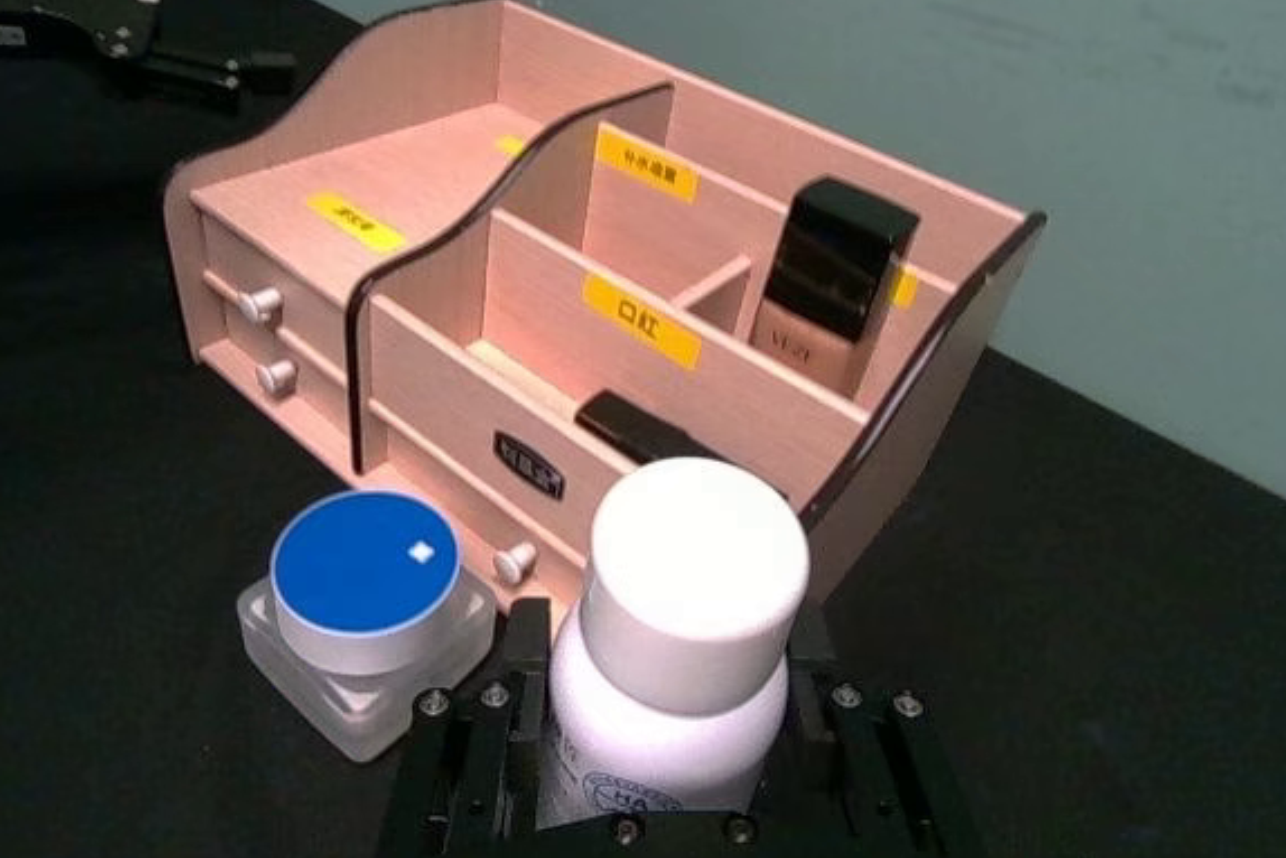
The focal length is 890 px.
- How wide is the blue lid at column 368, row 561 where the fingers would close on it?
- Probably around 2.1 in.
